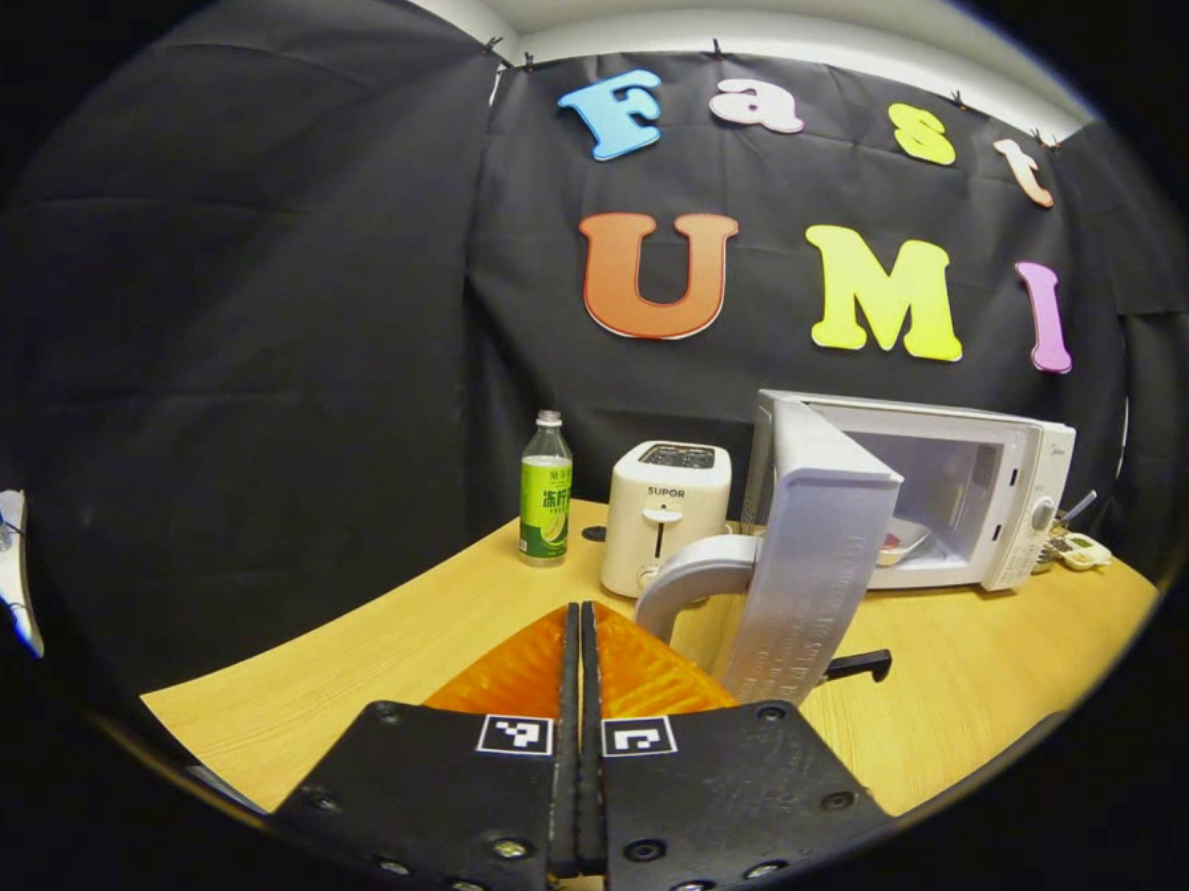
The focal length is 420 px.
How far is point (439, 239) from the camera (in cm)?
72.0
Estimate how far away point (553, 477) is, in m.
0.462
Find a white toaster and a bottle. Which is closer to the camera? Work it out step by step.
White toaster: pixel (671, 477), depth: about 39.5 cm
Bottle: pixel (548, 461), depth: about 46.2 cm
Depths: 39.5 < 46.2
Answer: white toaster
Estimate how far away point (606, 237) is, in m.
0.774
